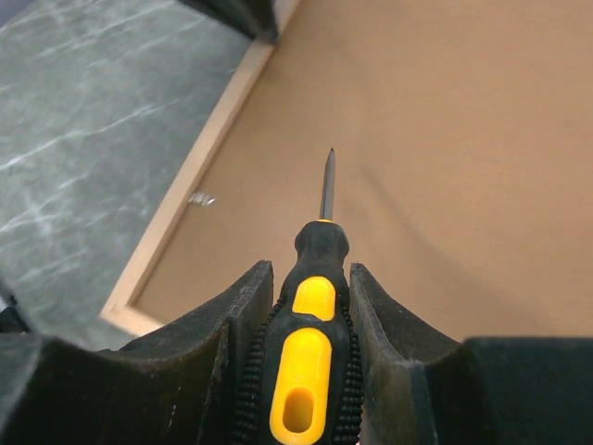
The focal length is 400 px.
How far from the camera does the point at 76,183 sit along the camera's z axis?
35.2cm

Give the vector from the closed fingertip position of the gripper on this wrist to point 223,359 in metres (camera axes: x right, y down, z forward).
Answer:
(-0.020, 0.010, -0.067)

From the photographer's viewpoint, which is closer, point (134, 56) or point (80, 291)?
point (80, 291)

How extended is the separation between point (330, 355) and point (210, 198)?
23.6cm

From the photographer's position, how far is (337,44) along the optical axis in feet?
1.10

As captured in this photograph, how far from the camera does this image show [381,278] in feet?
0.92

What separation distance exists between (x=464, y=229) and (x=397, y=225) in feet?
0.16

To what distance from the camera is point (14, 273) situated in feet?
1.11

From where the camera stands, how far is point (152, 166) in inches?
13.55

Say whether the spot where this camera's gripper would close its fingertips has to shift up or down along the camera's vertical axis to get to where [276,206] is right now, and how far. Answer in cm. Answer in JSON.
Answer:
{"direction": "up", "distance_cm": 3.0}

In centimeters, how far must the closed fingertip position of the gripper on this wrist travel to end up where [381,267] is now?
14.3

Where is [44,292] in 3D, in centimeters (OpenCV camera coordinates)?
(-19.9, 5.5, 33.1)

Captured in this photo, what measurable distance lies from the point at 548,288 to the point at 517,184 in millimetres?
76

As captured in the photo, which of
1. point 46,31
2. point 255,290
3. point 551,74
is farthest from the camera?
point 46,31

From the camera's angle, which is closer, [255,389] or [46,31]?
[255,389]

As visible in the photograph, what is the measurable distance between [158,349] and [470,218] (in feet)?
0.84

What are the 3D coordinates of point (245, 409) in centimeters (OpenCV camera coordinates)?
(-1.2, 4.3, 9.3)

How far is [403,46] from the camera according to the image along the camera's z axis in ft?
1.06

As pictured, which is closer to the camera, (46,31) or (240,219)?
(240,219)

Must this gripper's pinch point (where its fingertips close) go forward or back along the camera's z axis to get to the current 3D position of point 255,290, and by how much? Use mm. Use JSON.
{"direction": "back", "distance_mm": 35}

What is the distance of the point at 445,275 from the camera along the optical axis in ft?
0.89

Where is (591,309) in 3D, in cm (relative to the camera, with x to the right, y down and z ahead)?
(19.5, 5.7, 25.0)

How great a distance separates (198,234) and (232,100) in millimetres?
109

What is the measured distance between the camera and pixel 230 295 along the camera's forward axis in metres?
0.11

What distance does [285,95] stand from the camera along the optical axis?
329mm

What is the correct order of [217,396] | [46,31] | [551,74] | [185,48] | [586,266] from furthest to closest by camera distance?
[46,31] > [185,48] > [551,74] > [586,266] > [217,396]

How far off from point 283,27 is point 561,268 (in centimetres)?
28.9
